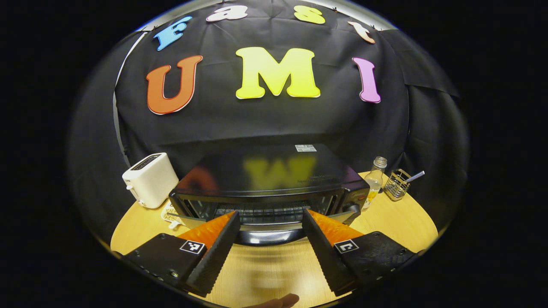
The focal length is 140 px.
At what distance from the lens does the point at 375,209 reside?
0.302 metres

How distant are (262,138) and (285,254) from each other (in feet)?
1.364

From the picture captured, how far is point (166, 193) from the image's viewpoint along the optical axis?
362 millimetres

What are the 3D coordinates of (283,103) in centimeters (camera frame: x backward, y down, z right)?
(-45.0, -21.6, 3.8)

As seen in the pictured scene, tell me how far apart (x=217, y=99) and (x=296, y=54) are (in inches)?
14.24

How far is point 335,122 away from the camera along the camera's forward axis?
0.490 m

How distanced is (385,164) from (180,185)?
0.417 metres

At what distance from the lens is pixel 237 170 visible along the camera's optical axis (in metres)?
0.219

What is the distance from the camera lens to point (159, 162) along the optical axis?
0.359m

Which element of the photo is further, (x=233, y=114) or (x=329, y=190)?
(x=233, y=114)

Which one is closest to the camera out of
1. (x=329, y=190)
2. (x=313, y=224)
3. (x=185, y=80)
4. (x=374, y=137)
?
(x=313, y=224)

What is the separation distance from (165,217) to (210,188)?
28.7 cm

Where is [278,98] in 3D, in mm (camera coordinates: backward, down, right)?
(-442, -236, 23)

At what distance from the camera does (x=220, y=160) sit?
0.264 meters

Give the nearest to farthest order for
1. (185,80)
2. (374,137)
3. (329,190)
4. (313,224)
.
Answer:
(313,224) < (329,190) < (185,80) < (374,137)

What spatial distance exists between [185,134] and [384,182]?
82.4 cm

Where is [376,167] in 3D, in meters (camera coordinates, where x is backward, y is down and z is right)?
(-0.254, 0.027, 0.246)

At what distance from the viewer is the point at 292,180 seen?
188 millimetres

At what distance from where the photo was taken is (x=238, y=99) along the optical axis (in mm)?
431

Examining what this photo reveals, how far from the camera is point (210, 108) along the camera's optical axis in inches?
16.91

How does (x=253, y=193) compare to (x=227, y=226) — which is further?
(x=253, y=193)

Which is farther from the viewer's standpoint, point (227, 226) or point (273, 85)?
point (273, 85)

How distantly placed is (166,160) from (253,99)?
414mm
